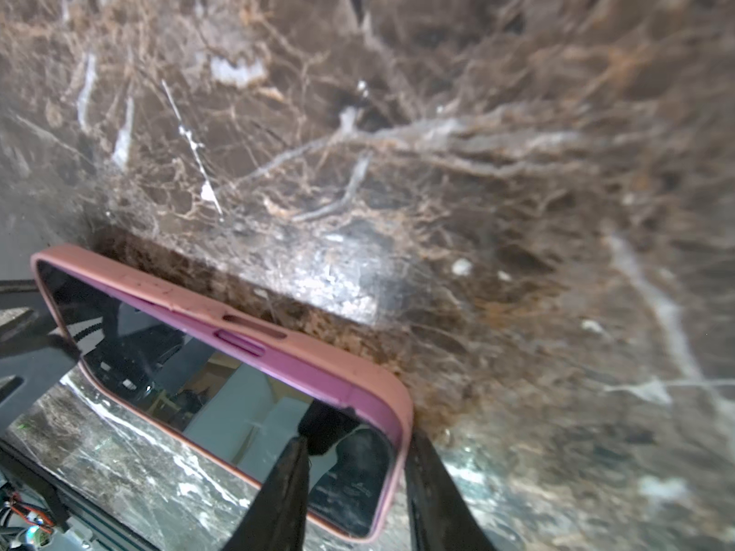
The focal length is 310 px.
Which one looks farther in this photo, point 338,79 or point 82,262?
point 82,262

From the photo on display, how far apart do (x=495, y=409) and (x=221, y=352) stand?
81 millimetres

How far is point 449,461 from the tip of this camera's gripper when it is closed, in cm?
2.9

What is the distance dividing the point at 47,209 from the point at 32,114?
0.118 ft

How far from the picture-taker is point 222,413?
4.19 inches

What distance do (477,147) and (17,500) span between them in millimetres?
520

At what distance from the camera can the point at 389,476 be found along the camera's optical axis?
8.5cm

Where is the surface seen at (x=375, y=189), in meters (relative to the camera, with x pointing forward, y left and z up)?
(0.071, -0.002, 0.018)

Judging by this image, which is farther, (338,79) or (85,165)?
(85,165)

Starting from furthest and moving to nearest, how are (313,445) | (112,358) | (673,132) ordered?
(112,358) → (313,445) → (673,132)

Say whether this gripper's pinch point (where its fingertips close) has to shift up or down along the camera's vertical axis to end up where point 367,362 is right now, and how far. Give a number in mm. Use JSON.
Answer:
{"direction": "up", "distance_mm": 26}

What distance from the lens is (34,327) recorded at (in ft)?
0.411

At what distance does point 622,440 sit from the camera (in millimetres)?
73

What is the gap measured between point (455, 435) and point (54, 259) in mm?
142

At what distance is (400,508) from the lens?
113 mm

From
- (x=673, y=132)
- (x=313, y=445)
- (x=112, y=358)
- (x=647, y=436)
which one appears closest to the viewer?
(x=673, y=132)

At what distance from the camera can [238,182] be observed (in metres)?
0.084

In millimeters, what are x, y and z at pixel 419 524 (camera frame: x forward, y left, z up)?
(80, -13, -60)

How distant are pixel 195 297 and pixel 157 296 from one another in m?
0.010

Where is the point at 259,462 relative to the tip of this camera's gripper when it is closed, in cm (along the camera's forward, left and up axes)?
(1.7, 3.6, -1.4)

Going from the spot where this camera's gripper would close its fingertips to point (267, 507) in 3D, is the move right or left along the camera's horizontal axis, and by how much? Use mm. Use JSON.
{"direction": "left", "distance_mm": 17}

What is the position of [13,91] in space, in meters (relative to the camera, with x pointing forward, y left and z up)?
(0.102, 0.123, 0.060)

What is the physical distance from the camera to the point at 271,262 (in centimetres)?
9.0

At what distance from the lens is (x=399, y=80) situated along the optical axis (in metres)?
0.061

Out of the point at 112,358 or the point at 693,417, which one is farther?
the point at 112,358

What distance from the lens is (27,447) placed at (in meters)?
0.282

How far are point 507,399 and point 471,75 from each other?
0.230 ft
